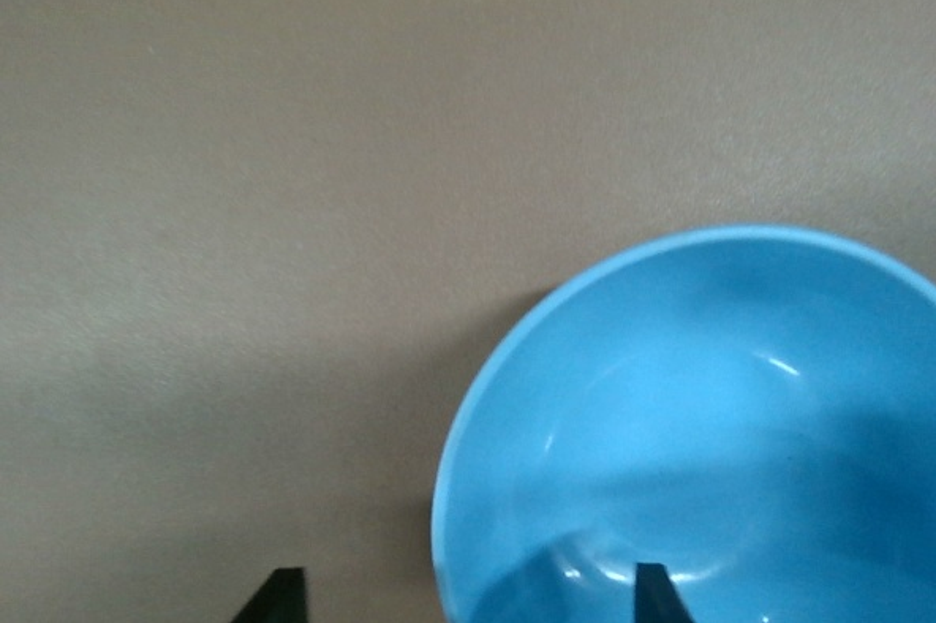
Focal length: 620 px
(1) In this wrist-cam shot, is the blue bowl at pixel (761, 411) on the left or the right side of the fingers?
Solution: right
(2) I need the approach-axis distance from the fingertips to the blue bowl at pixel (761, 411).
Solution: approx. 0.8 in
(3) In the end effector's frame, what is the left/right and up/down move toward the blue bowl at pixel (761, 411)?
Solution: right 3.3 in, up 1.7 in
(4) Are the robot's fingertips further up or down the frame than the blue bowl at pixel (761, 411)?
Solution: down
